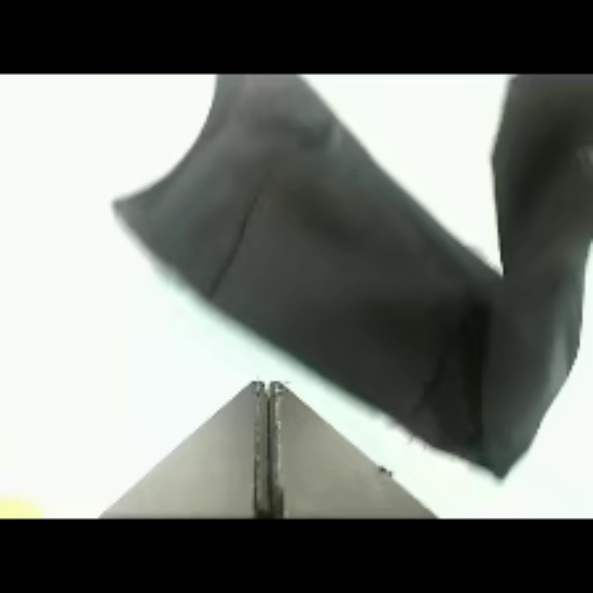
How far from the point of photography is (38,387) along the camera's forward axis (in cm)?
35.0

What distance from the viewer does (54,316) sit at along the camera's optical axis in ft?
1.178

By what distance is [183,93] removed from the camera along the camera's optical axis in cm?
41.6

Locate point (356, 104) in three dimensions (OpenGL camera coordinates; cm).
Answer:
(6.1, 15.4, -48.5)

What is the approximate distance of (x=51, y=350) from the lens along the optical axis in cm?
35.6

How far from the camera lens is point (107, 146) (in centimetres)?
38.7

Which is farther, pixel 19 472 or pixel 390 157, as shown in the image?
pixel 390 157

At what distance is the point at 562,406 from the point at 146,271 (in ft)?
1.290

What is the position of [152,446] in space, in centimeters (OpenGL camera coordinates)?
(-7.4, -8.3, -37.8)

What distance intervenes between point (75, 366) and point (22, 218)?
89 mm

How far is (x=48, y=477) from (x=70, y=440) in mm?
22

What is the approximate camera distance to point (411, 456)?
18.67 inches

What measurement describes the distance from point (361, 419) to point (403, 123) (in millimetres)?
238

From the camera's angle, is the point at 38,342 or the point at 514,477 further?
the point at 514,477

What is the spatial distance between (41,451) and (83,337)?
66 mm

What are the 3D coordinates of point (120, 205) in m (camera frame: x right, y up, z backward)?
(-0.094, 0.062, -0.385)

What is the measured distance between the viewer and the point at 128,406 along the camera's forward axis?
37.4 cm

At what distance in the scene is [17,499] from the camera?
0.336 meters

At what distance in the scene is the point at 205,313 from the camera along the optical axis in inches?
15.96

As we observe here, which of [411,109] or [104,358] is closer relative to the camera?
[104,358]
